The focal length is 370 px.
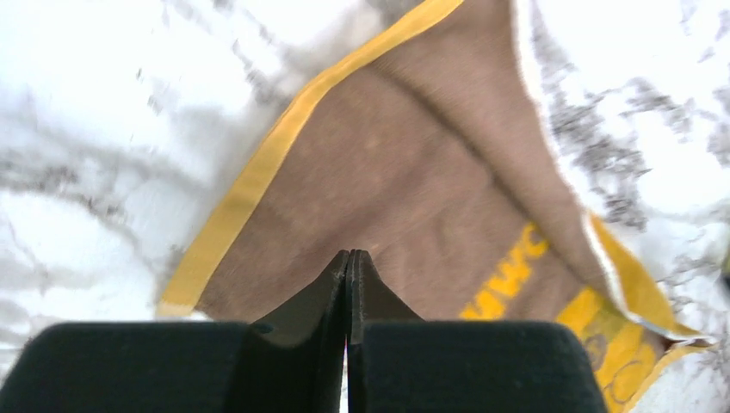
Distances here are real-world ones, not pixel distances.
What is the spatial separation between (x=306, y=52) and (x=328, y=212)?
78 mm

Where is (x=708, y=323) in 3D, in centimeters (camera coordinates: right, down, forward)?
(40.4, 13.3, 43.9)

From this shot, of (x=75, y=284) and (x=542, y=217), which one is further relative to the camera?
(x=542, y=217)

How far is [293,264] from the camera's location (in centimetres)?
19.4

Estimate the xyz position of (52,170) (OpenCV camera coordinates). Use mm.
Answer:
(-124, -16, 145)

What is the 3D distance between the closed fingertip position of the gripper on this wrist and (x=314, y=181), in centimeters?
5.5

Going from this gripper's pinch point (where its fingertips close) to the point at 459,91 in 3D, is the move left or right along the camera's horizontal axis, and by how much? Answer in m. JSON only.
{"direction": "right", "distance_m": 0.057}

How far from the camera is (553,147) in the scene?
0.257 metres

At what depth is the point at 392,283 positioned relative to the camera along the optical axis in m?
0.222

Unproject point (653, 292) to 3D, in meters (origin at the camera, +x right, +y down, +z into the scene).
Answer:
(0.247, 0.071, 0.320)

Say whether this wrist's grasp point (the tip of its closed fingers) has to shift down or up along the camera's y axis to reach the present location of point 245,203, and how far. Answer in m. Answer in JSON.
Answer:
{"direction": "up", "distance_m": 0.022}

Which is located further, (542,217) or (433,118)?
(542,217)

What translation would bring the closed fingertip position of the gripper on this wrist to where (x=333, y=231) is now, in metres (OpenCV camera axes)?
(-0.011, -0.008, 0.049)

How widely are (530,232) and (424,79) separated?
138 mm

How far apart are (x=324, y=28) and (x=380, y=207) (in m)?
0.094

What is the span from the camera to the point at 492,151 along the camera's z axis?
21.8 cm

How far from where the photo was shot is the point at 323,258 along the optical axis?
20.0cm

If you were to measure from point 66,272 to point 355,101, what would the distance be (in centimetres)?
14.8

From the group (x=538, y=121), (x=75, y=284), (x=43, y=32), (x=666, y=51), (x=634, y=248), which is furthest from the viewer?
(x=634, y=248)

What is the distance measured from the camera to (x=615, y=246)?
0.294 metres

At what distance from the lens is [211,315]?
183 mm

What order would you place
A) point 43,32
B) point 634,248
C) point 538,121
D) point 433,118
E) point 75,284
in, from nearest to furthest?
1. point 43,32
2. point 75,284
3. point 433,118
4. point 538,121
5. point 634,248

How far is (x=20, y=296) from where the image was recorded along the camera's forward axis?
0.494 ft

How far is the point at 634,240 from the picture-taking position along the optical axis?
32.9 centimetres

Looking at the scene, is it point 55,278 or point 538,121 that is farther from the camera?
point 538,121

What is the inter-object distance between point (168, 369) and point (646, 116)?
1.194 ft

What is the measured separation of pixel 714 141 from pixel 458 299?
30.6 centimetres
